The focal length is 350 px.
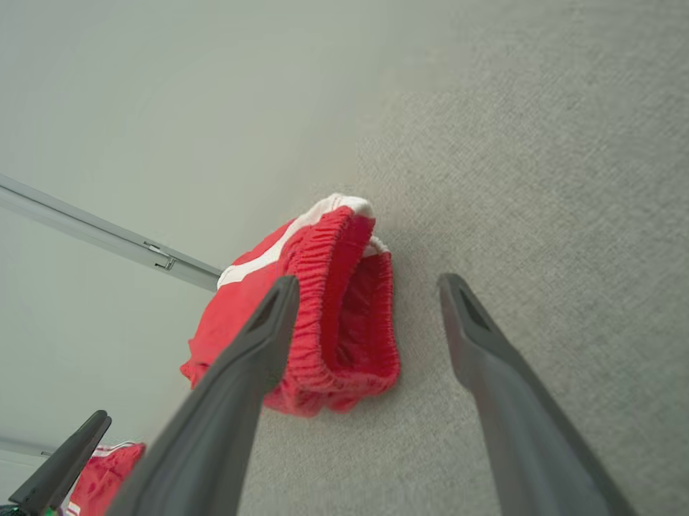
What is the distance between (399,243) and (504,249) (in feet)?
0.214

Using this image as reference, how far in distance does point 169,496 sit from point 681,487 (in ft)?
0.403

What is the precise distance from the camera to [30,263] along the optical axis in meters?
0.760

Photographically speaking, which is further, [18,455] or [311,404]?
[18,455]

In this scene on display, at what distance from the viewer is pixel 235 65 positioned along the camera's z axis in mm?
610

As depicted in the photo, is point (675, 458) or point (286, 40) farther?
point (286, 40)

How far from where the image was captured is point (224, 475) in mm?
61

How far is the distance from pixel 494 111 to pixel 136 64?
0.636 m

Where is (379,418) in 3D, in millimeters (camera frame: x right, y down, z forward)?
(17, 76, 167)

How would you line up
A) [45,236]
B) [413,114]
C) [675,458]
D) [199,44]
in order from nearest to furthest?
1. [675,458]
2. [413,114]
3. [199,44]
4. [45,236]

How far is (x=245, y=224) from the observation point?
0.783m

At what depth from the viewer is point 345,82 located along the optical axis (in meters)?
0.640

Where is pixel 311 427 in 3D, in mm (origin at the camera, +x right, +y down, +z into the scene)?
(-18, 96, 201)

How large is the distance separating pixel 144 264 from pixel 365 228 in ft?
2.606

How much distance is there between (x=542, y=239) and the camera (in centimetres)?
13.3

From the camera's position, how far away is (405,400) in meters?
0.159

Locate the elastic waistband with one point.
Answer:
(334, 314)

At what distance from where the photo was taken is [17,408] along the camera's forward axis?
101.3 cm
